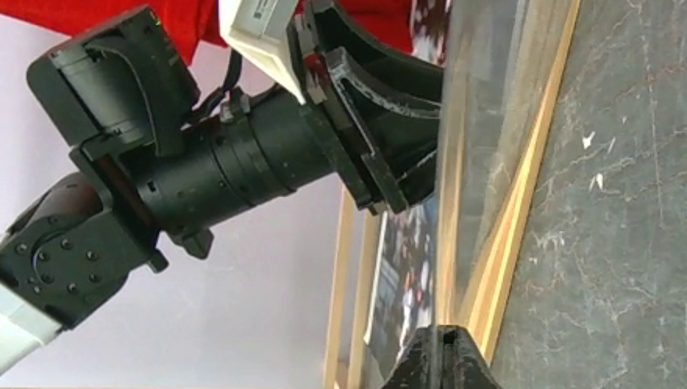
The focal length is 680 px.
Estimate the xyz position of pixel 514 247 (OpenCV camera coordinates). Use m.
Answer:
(0.100, 0.031, 0.383)

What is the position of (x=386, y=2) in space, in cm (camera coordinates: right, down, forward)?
(4.4, -18.2, 66.8)

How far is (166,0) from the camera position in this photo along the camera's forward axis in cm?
52.6

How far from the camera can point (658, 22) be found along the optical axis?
0.889 feet

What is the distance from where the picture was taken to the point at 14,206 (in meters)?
0.818

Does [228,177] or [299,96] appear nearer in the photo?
[299,96]

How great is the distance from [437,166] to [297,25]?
4.23 inches

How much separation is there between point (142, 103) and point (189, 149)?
3.3cm

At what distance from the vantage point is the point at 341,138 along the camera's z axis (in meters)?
0.363

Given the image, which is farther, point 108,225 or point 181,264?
point 181,264

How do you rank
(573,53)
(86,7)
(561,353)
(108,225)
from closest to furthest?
(561,353) < (573,53) < (108,225) < (86,7)

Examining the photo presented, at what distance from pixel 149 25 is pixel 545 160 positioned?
0.214m

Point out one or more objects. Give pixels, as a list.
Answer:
- thin clear sheet (484,89)

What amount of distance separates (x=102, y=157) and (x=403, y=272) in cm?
31.0

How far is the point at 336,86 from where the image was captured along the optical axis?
1.103ft

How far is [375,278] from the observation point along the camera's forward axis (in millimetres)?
722

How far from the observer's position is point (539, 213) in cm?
36.0

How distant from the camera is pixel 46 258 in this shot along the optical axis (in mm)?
380
